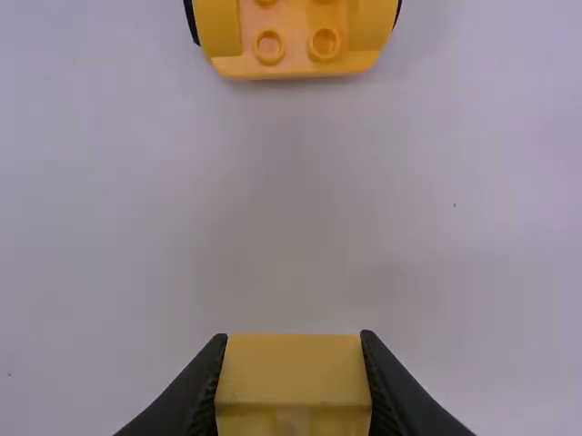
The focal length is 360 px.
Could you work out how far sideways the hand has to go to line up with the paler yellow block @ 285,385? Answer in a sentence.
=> To line the gripper up with the paler yellow block @ 285,385, it needs to move 2 mm to the left.
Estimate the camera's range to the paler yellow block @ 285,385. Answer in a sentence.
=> The camera depth at the paler yellow block @ 285,385 is 71 mm.
